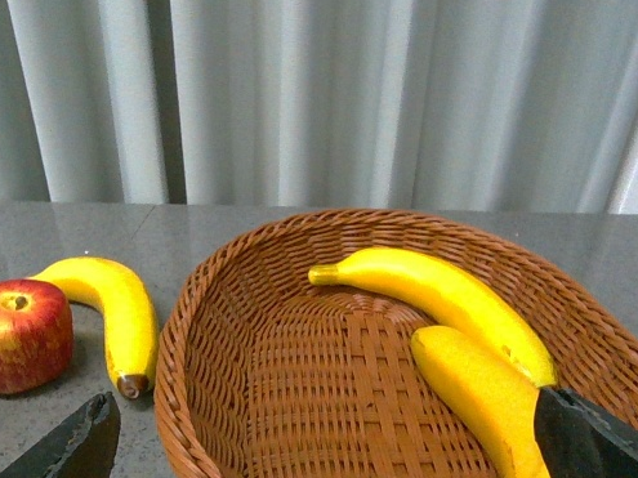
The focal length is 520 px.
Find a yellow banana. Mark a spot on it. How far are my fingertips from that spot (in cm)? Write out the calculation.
Where the fingertips would meet: pixel (309, 403), depth ≈ 10.0 cm
Yellow banana: pixel (424, 281), depth ≈ 37.9 cm
Ahead = object depth - fingertip depth = 37.9 - 10.0 = 27.9 cm
Right of the fingertips ≈ 10.7 cm
Down from the fingertips ≈ -2.8 cm
Straight-line distance = sqrt(ahead^2 + right^2 + down^2) = sqrt(27.9^2 + 10.7^2 + (-2.8)^2) = 30.0 cm
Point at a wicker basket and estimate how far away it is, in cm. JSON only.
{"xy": [309, 442], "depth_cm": 28.4}
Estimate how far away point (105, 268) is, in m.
0.404
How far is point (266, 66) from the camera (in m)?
0.584
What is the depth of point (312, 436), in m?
0.288
